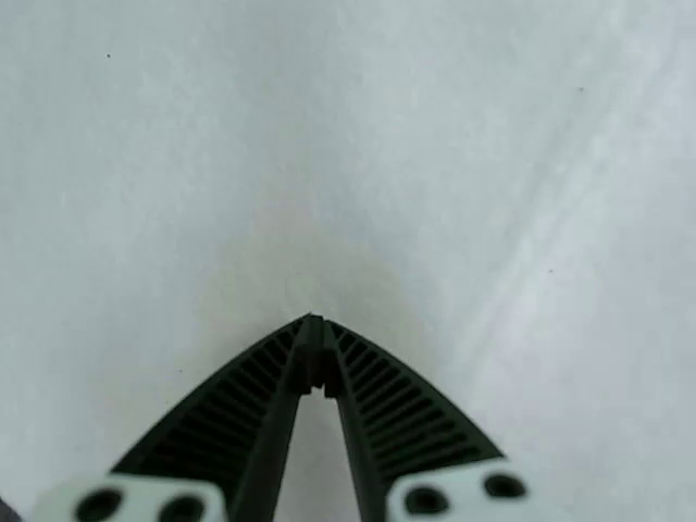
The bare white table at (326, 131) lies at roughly 6.1 in from the camera.
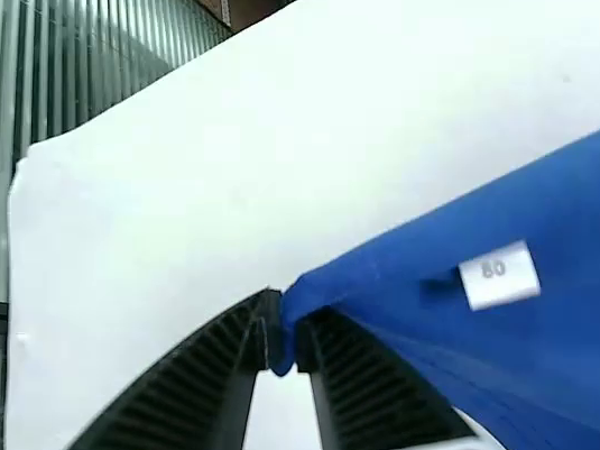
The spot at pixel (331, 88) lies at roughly 16.9 in from the camera.
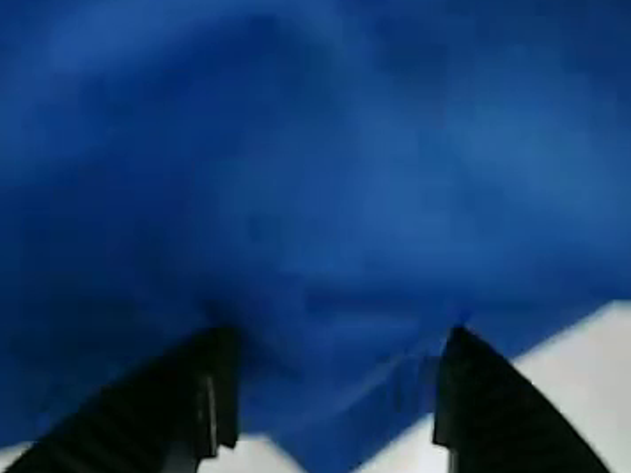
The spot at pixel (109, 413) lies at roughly 4.2 in from the camera.
